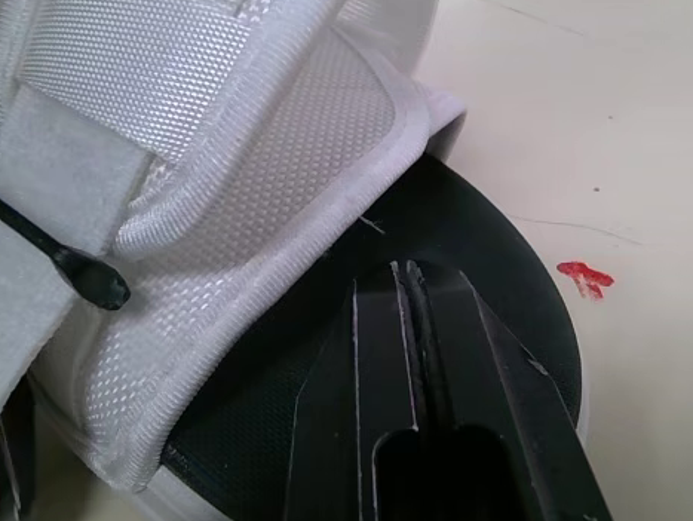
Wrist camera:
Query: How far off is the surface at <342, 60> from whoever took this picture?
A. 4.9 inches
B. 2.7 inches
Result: A.
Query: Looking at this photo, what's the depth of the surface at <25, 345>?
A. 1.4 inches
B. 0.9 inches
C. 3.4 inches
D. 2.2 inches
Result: C.
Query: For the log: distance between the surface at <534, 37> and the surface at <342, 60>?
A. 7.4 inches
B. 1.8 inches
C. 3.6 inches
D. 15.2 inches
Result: A.
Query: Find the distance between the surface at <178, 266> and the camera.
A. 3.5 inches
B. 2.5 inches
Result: A.
